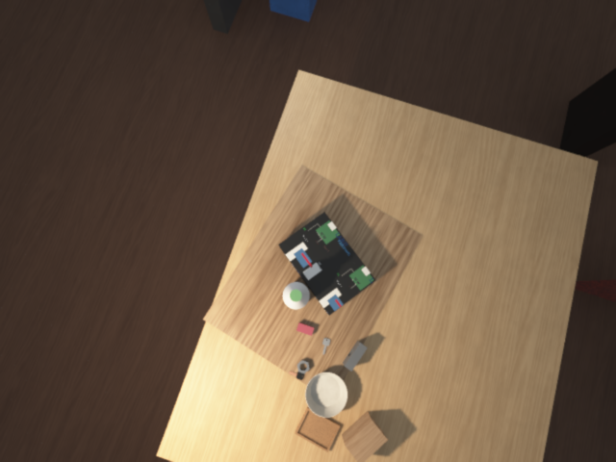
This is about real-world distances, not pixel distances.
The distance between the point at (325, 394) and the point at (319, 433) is 104 millimeters.
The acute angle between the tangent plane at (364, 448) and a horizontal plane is 0 deg.
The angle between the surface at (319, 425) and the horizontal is 0 deg.
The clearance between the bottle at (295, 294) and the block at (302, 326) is 42 millimeters.
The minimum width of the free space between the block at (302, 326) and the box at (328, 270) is 55 millimeters.
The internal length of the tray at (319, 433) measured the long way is 91 millimeters.
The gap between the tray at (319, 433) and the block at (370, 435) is 16 millimeters.
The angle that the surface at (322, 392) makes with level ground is 0 deg.
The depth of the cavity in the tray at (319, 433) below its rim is 8 millimeters.
